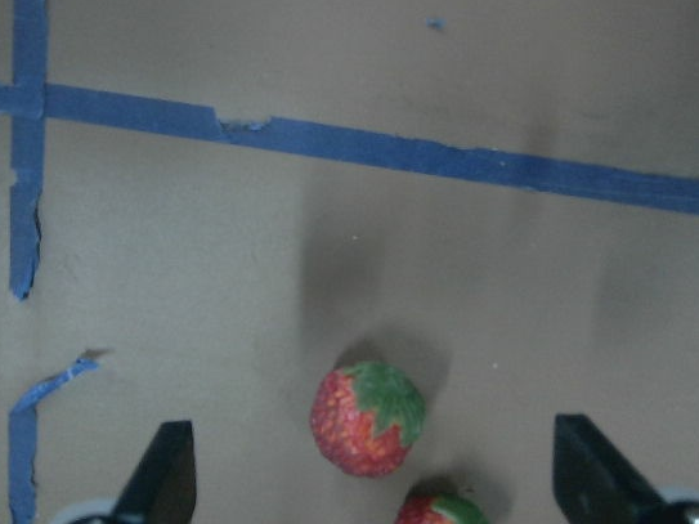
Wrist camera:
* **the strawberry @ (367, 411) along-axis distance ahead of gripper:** 7mm.
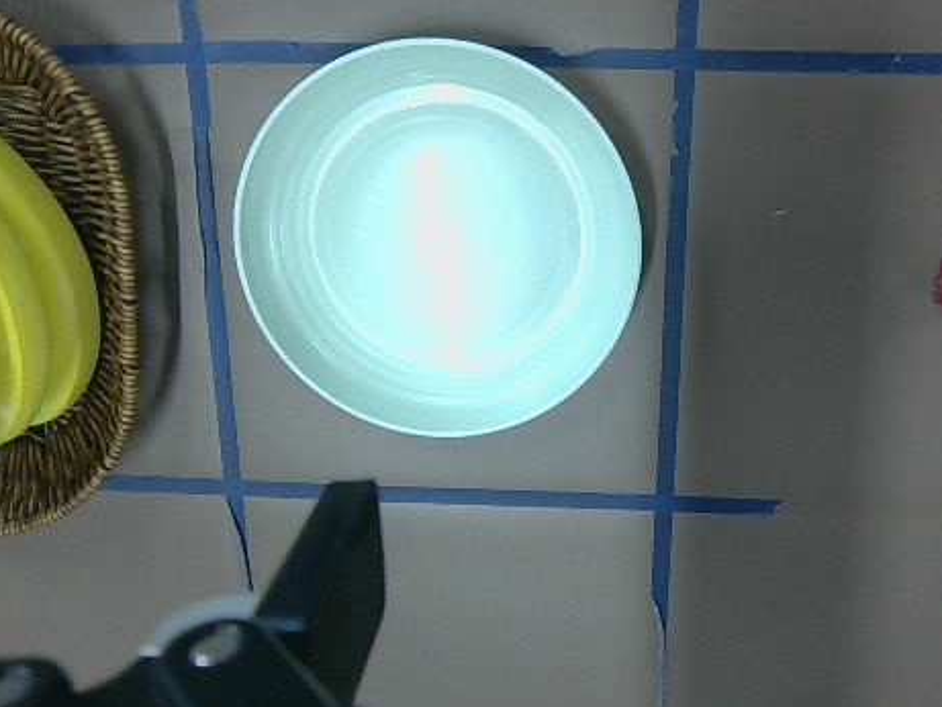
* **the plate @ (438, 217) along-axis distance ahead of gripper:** 320mm.
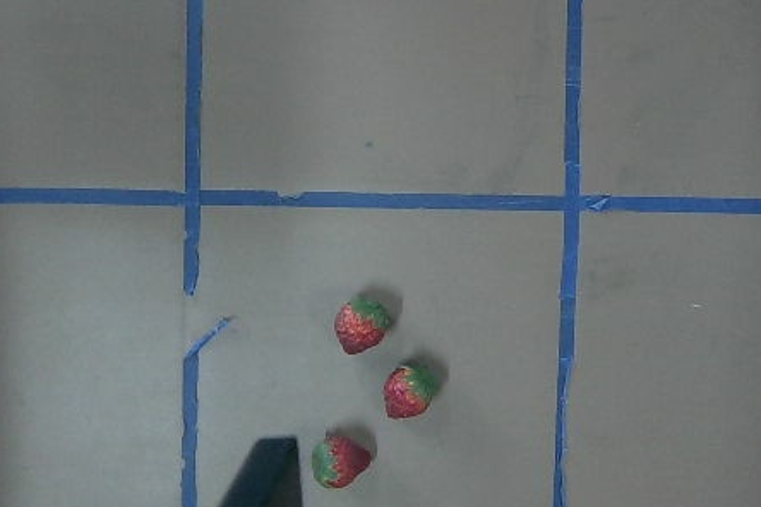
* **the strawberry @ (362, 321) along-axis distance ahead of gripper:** 320mm.
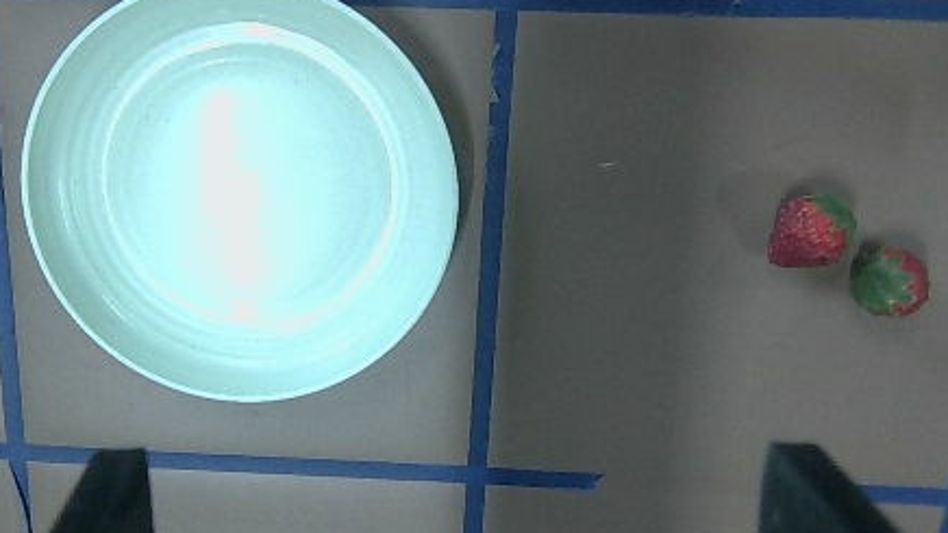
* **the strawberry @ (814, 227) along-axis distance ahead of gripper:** 289mm.
